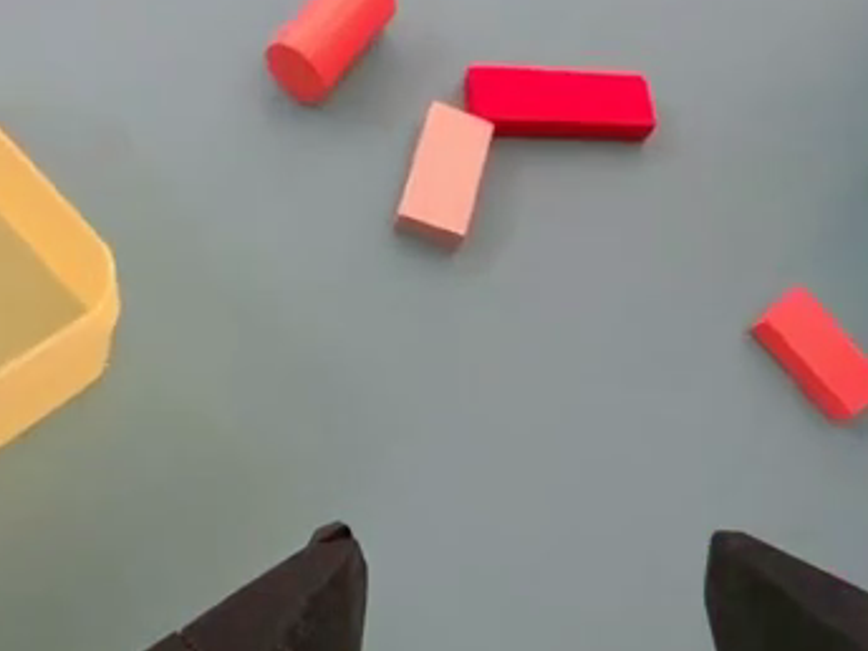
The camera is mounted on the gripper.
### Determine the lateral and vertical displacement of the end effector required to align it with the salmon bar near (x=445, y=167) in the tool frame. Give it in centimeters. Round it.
Go 2 centimeters to the left and 4 centimeters up.

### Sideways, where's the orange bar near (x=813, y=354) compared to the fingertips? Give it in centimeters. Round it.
That's 15 centimeters to the right.

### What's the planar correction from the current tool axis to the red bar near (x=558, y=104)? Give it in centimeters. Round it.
The alignment correction needed for the red bar near (x=558, y=104) in the tool frame is 3 centimeters to the right and 6 centimeters up.

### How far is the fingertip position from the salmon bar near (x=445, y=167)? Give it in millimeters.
Looks like 272 millimeters.

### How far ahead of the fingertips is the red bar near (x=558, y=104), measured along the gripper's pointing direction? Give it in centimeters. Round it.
That'd be 30 centimeters.

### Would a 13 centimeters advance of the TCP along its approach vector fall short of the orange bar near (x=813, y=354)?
Yep.

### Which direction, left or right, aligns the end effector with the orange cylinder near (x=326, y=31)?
Easy: left.

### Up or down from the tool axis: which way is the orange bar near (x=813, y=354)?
You'd move down.

